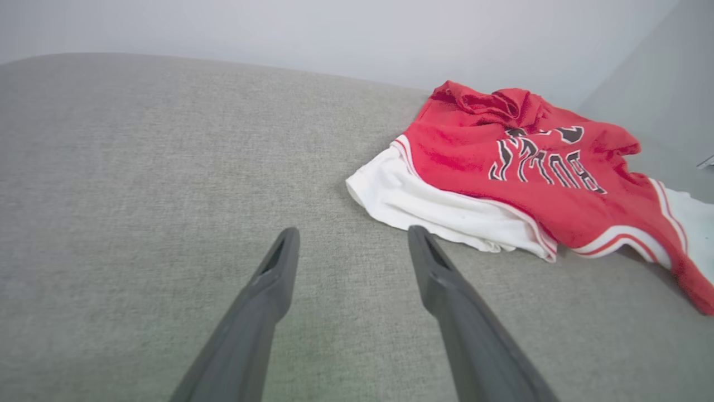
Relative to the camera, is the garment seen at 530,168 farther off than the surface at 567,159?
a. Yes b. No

b

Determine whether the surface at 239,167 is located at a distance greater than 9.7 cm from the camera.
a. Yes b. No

a

